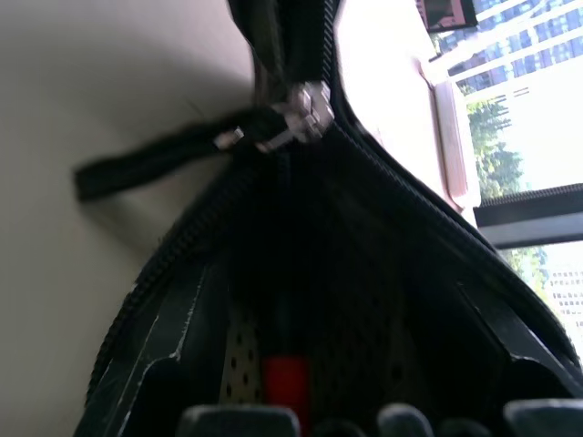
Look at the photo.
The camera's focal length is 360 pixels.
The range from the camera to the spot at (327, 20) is 0.08 meters.
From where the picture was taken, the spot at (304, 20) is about 0.08 meters away.
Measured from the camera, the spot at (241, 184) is 0.09 meters away.
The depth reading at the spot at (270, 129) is 0.09 meters.
